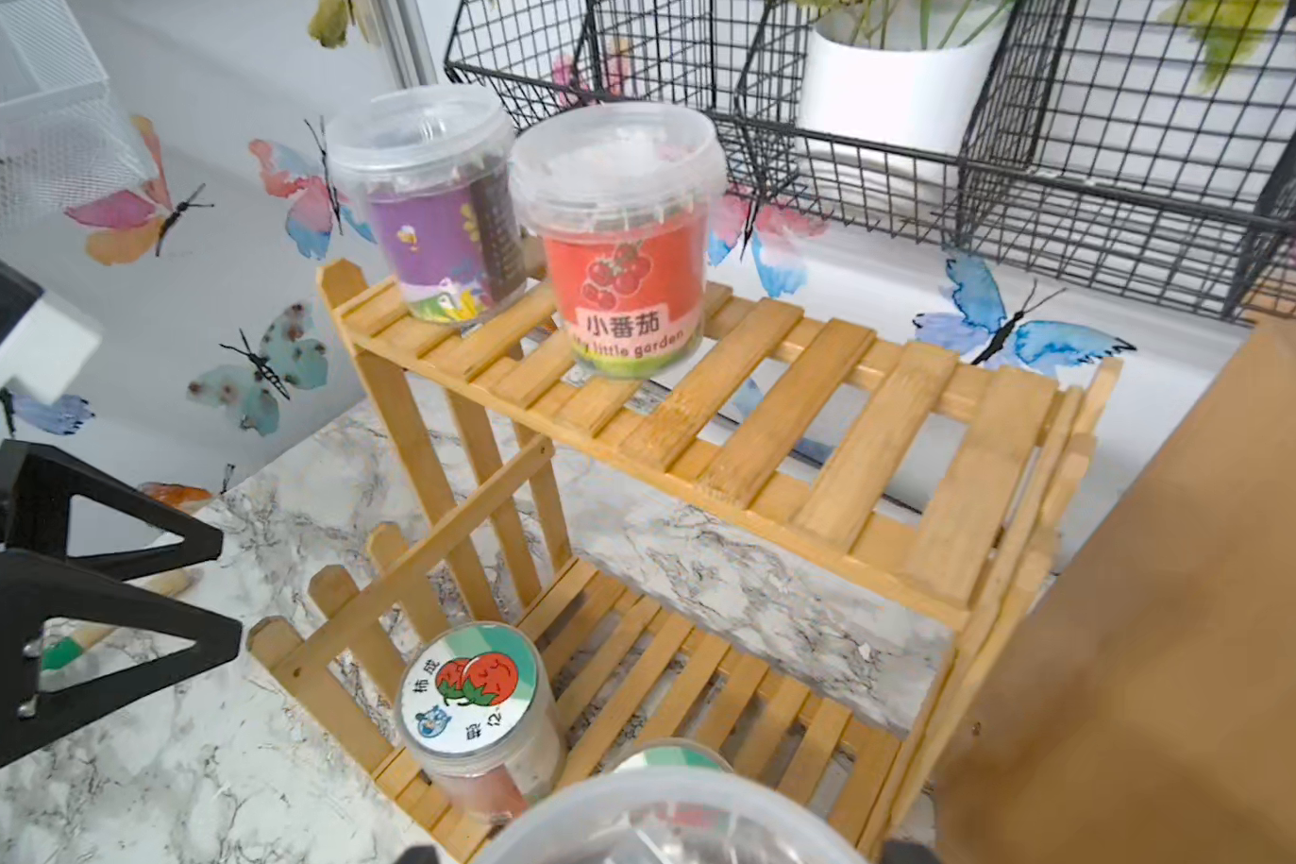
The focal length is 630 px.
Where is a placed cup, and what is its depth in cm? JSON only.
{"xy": [614, 170], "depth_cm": 19.5}
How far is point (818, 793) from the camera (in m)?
0.406
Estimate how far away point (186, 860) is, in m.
0.412
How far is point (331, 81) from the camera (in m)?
0.629
